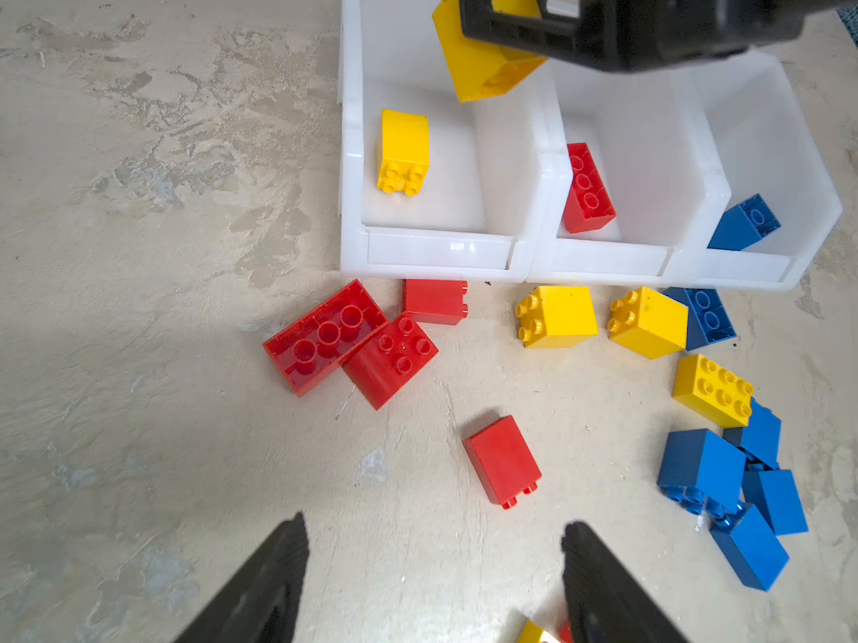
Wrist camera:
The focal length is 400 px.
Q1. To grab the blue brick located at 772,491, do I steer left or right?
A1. Right.

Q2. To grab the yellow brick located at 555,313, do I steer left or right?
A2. Right.

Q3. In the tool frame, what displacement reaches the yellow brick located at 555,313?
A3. 0.073 m to the right, 0.027 m down and 0.171 m forward.

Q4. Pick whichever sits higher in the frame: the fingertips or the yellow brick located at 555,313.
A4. The yellow brick located at 555,313.

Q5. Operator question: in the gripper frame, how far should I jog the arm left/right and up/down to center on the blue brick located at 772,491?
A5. 0.228 m to the right and 0.137 m down.

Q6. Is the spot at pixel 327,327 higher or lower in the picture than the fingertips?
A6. Higher.

